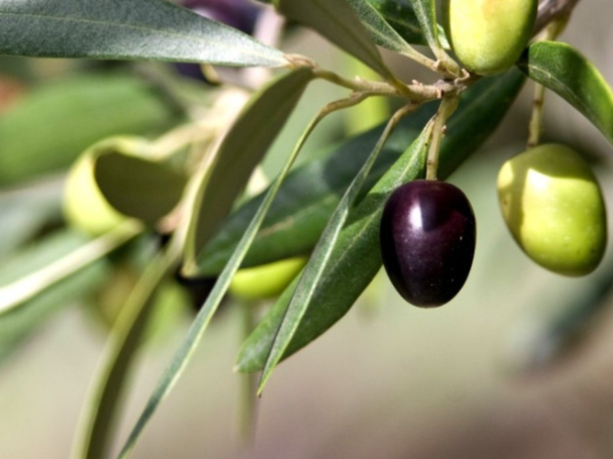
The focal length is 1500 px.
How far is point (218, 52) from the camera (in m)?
0.232
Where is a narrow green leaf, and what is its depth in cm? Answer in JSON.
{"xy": [200, 324], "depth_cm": 22.3}
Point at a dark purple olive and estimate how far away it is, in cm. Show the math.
Location: (428, 241)
Edges: (427, 181), (428, 305)
Size in the image = √((428 - 427)² + (305 - 181)²) = 124 px
Real size ≈ 1.8 cm
Depth = focal length × real size / size in the image = 1500 × 1.8 / 124 = 21.8 cm
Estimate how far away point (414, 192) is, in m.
0.217
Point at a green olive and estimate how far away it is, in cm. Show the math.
Location: (555, 209)
Edges: (525, 151), (585, 273)
Size in the image = √((585 - 525)² + (273 - 151)²) = 136 px
Real size ≈ 2.2 cm
Depth = focal length × real size / size in the image = 1500 × 2.2 / 136 = 24.3 cm
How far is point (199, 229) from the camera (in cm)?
22.0
